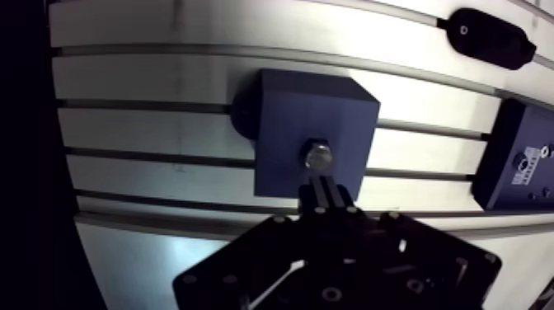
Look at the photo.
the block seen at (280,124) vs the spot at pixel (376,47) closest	block seen at (280,124)
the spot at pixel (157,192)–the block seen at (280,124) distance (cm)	16.6
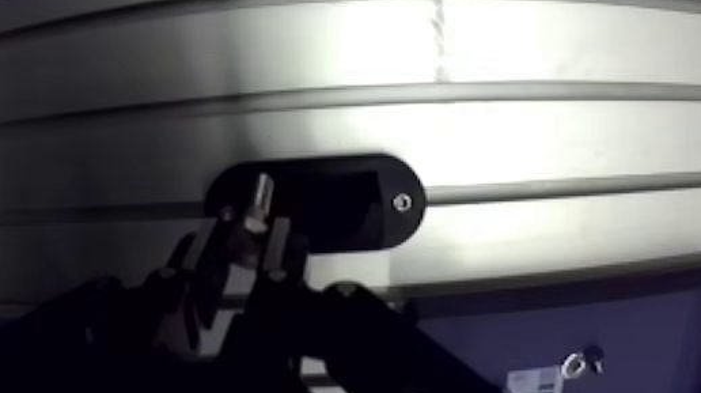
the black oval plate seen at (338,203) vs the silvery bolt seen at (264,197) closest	silvery bolt
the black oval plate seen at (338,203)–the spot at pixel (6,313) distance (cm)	22.0
